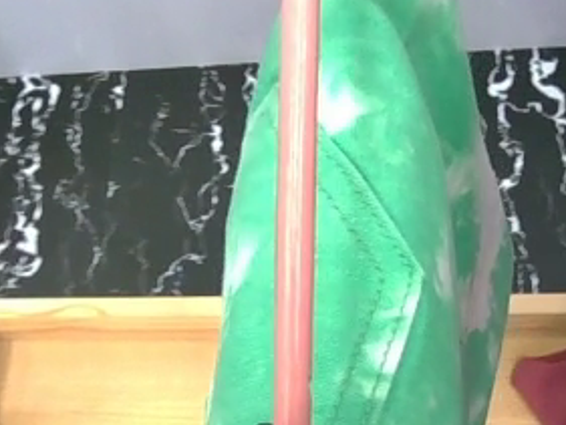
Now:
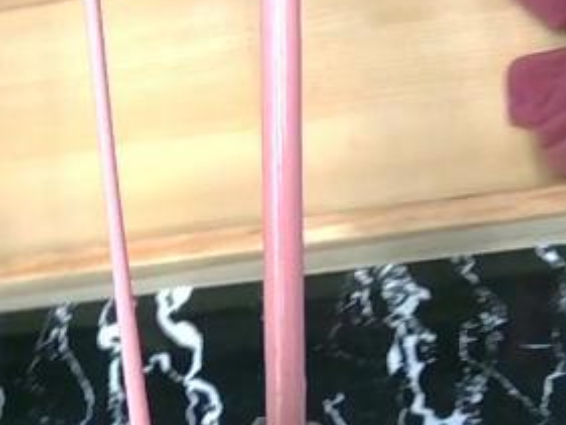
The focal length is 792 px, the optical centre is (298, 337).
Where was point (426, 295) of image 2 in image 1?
out of view
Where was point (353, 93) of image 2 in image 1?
out of view
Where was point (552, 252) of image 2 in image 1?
out of view
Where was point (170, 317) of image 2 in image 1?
out of view
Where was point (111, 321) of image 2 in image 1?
out of view
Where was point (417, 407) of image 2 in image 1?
out of view
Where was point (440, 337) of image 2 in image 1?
out of view
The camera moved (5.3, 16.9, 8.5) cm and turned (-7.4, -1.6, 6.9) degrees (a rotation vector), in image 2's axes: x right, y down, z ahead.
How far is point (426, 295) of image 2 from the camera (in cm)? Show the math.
Match in image 1: out of view, so can't triangulate
Depth by eye ≈ 46.5 cm
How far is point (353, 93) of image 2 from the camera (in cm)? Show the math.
Match in image 1: out of view, so can't triangulate
Depth by eye ≈ 49.7 cm
